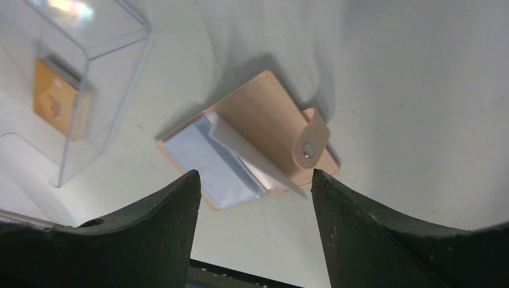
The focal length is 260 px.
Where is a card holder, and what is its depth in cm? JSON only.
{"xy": [287, 133], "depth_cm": 20.9}
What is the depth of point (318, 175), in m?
0.136
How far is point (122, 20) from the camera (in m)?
0.202
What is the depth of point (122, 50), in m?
0.219
